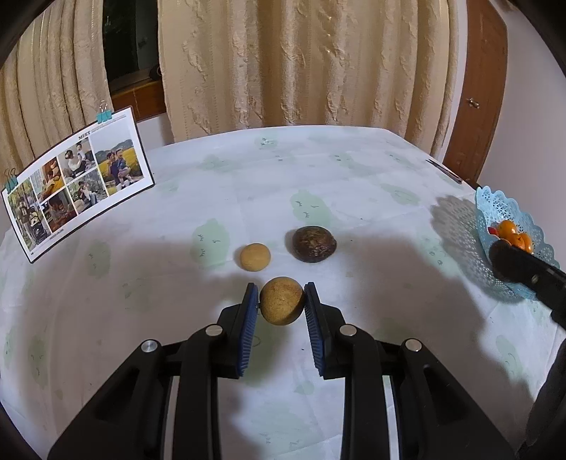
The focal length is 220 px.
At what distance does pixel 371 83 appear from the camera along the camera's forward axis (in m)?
0.61

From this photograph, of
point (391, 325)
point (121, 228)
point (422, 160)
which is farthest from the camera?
point (422, 160)

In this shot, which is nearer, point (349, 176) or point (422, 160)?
point (349, 176)

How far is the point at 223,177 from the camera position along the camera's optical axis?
313 mm

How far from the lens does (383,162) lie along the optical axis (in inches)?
14.29

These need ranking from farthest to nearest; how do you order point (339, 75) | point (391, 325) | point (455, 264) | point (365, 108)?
1. point (365, 108)
2. point (339, 75)
3. point (455, 264)
4. point (391, 325)

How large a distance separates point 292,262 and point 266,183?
14.1 cm

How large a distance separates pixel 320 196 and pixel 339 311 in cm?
20.4

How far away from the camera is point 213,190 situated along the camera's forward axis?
29.0cm

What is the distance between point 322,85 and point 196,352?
73.2 centimetres

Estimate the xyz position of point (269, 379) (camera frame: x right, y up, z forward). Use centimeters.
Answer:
(-0.8, -10.2, 12.7)

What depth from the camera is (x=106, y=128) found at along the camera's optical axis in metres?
0.22

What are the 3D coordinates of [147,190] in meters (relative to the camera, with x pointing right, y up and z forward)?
(-0.213, 0.069, 0.298)

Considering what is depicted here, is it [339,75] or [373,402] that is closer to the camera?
[373,402]

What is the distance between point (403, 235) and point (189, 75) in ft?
2.08

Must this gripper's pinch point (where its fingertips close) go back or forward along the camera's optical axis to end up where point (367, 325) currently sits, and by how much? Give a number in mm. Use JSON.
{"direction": "forward", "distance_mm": 24}

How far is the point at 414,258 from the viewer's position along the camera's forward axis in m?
0.20

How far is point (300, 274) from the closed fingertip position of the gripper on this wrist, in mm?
65

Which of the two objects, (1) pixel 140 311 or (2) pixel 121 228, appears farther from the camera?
(2) pixel 121 228

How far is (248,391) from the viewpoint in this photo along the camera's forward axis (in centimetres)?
12.1

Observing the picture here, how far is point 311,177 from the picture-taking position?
1.021ft

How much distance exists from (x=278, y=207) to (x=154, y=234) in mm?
155

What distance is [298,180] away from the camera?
30.4cm

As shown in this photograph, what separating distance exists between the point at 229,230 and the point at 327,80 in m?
0.60

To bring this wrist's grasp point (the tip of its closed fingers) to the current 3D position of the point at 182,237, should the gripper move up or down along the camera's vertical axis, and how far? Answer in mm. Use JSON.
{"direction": "up", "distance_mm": 30}

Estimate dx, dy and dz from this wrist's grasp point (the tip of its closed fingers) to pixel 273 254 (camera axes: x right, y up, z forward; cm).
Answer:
(-0.6, 1.5, 7.9)

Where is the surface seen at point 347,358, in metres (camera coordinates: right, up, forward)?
(0.024, -0.045, 0.067)
